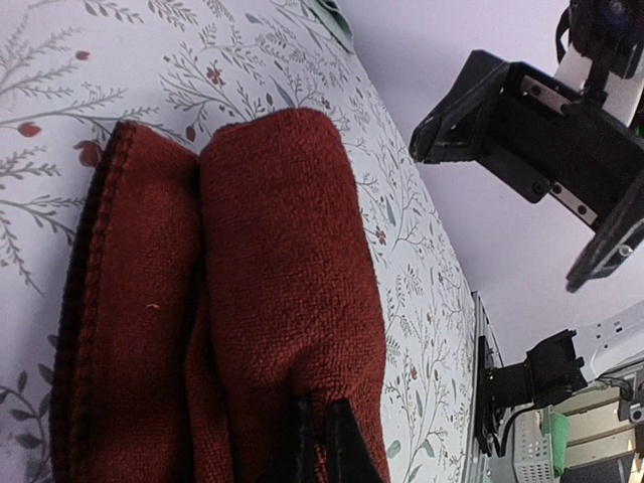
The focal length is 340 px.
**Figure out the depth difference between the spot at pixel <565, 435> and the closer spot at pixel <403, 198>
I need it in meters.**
0.146

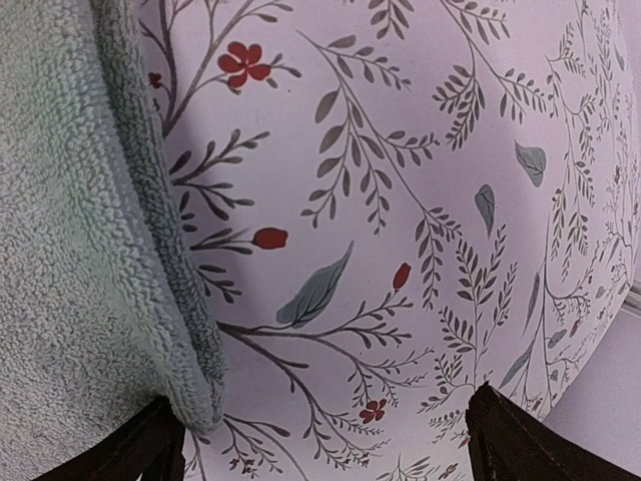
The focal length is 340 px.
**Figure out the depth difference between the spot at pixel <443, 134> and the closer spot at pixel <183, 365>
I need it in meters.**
0.036

